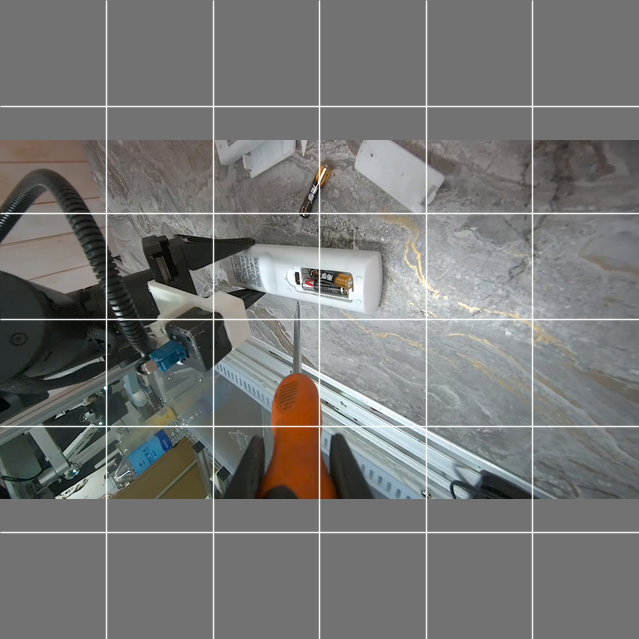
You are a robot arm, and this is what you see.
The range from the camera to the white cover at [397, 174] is 162mm.
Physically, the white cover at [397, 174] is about 61mm in length.
